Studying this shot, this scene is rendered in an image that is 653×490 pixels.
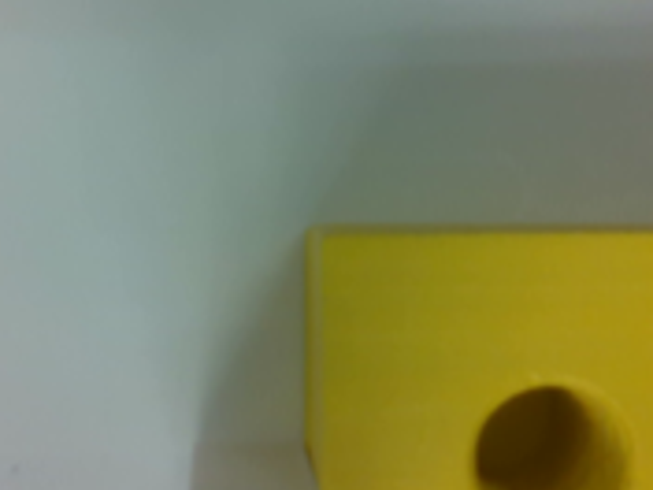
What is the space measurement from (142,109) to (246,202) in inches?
0.74

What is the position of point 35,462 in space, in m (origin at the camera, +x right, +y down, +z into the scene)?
(-0.039, 0.029, 0.152)

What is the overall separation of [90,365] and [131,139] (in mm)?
31

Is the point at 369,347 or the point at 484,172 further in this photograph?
the point at 484,172

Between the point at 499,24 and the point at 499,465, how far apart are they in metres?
0.06

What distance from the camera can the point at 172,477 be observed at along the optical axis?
154 millimetres

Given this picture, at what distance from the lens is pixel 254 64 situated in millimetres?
151

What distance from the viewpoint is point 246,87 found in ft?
0.49

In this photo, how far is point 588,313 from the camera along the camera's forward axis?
126 millimetres

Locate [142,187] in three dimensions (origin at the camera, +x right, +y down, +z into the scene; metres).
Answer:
(-0.025, -0.008, 0.151)

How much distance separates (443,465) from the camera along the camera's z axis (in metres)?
0.13

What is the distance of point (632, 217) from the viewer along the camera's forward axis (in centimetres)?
15.6

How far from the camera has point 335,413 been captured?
125 mm

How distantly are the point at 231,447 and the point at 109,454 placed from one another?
17 mm

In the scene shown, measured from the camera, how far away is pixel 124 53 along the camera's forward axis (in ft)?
0.49

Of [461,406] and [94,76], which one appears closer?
[461,406]

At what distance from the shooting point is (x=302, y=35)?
0.496 feet

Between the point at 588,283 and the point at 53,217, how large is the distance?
0.228 feet

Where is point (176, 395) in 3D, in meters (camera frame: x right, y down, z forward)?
(-0.020, 0.020, 0.153)
